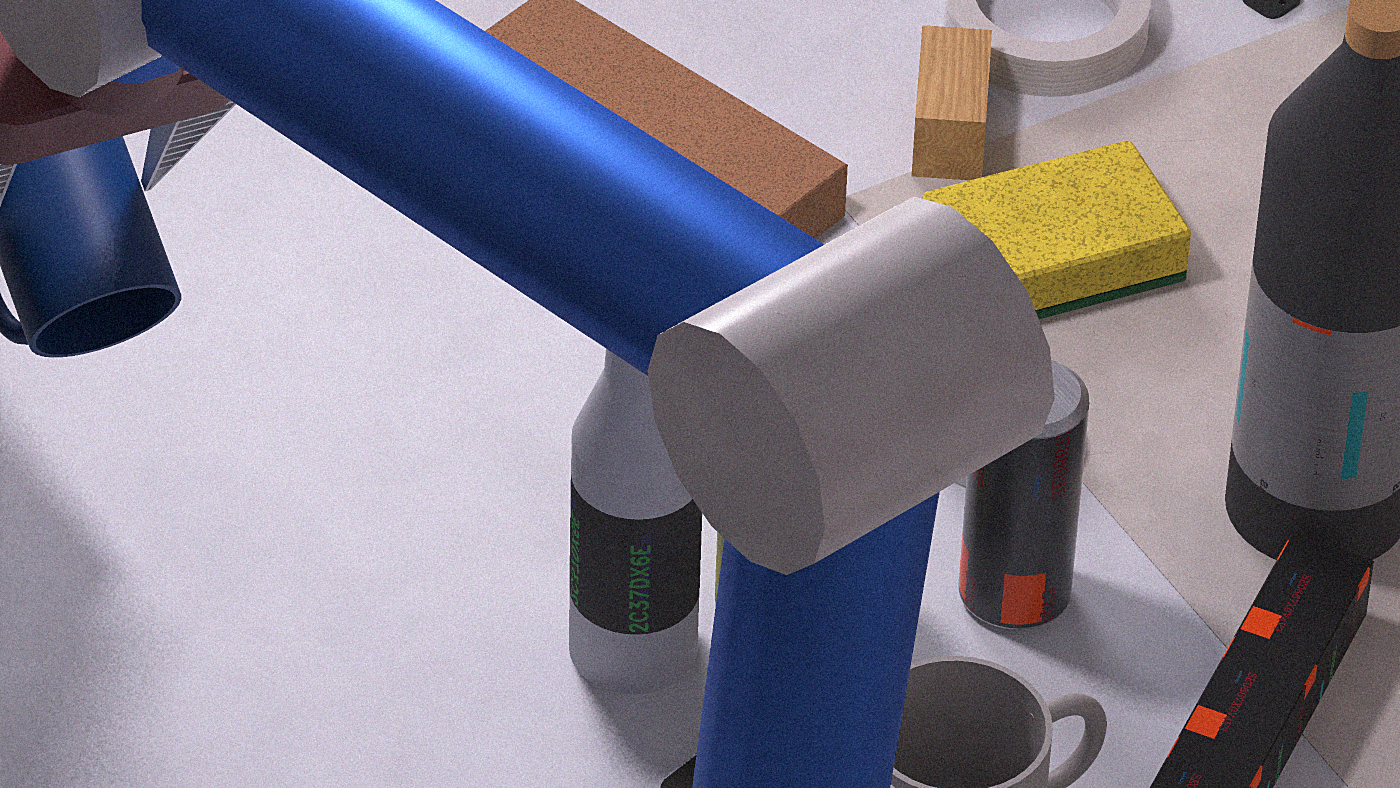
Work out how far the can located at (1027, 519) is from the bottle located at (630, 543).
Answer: 0.6 ft
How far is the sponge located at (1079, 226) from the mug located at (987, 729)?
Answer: 1.1 ft
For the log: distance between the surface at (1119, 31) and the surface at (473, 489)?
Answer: 1.5 ft
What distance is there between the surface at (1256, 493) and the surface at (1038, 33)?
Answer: 1.2 ft
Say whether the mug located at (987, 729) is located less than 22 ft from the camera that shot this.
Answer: yep
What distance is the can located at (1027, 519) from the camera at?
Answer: 9.4 ft
